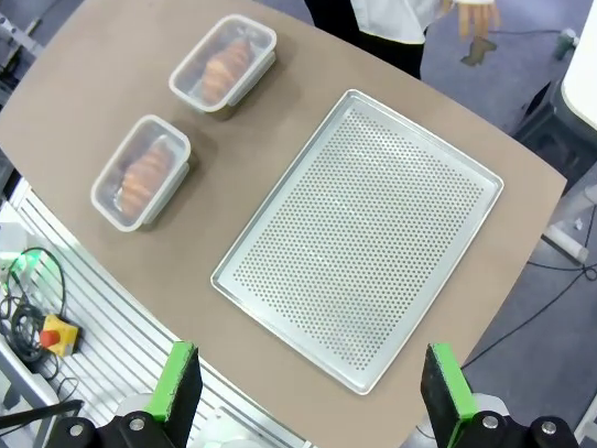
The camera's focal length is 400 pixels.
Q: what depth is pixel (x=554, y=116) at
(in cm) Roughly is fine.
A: 105 cm
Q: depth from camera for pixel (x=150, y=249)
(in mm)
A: 673 mm
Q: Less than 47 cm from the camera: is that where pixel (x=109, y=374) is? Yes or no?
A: no
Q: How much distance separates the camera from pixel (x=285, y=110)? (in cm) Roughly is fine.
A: 68 cm
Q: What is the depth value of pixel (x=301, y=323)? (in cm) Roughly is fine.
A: 60 cm
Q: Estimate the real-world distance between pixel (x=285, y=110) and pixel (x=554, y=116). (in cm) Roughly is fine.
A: 92 cm
